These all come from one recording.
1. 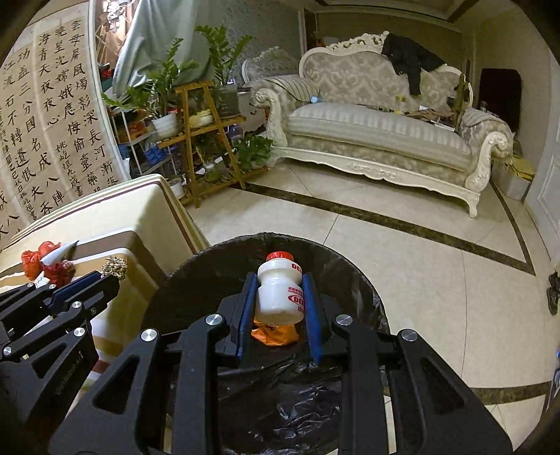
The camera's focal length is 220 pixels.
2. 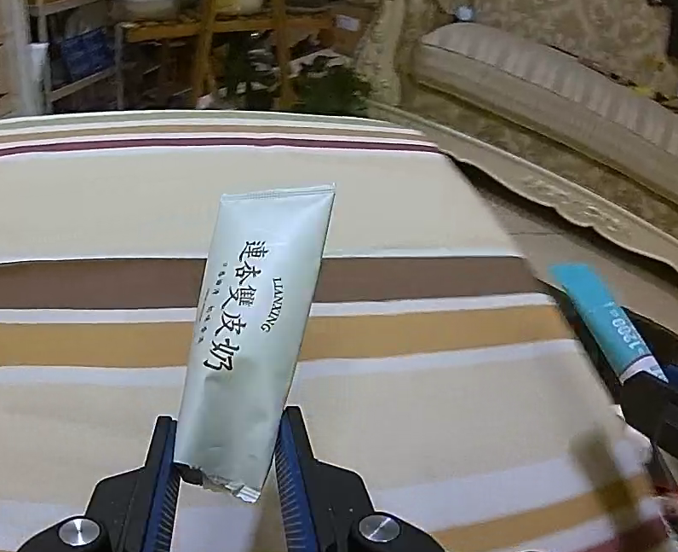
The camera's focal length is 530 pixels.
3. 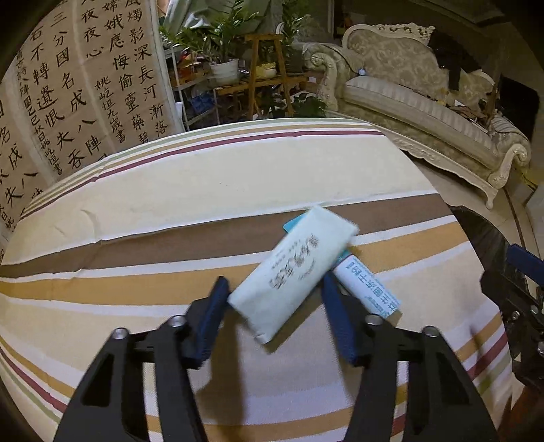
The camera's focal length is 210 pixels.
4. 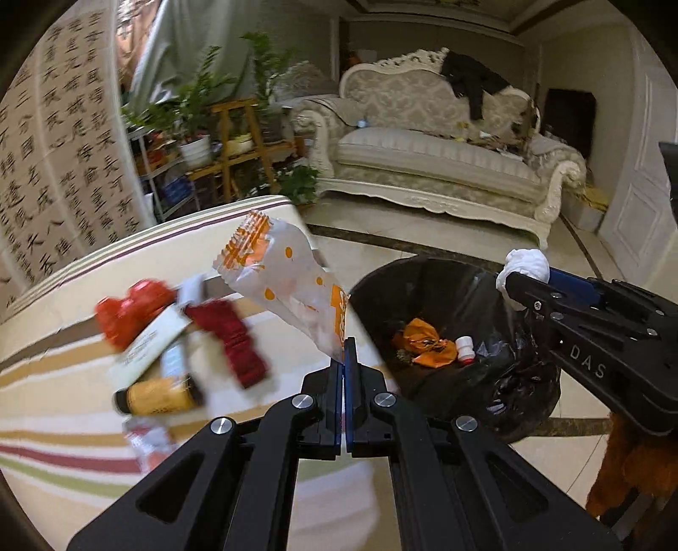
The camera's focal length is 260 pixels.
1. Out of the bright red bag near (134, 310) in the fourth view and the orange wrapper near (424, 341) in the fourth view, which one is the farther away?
The orange wrapper
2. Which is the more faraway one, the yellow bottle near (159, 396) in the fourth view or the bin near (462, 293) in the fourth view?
The bin
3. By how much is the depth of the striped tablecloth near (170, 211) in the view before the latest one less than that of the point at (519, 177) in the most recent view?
93 centimetres
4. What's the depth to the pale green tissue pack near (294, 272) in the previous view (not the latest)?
11 centimetres
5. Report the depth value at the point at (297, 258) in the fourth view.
10 centimetres
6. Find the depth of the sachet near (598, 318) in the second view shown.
17 centimetres
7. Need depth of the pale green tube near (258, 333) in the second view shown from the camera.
12 centimetres
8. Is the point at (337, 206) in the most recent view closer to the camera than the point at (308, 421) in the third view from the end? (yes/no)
No
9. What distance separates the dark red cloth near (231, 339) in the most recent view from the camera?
15 centimetres
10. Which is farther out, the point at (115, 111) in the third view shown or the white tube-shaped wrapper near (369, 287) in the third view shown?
The point at (115, 111) in the third view shown
